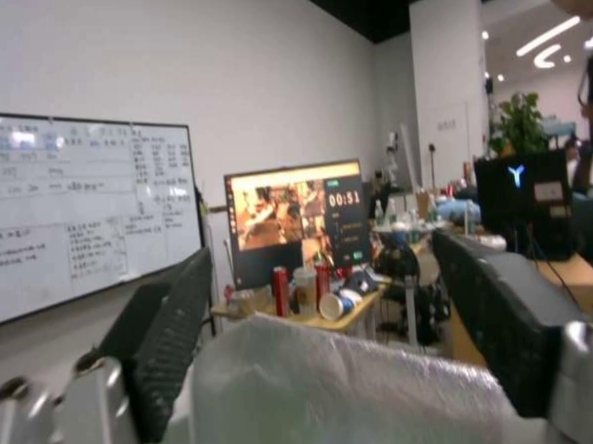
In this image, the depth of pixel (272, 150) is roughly 3.70 meters.
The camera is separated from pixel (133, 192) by 2.31 meters.
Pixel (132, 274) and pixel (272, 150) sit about 1.89 meters from each other.
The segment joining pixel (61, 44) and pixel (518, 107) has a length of 5.61 meters.
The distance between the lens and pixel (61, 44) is 2.05 meters.
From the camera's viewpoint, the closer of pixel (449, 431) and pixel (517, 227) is pixel (449, 431).
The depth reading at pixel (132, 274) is 2.30 meters.
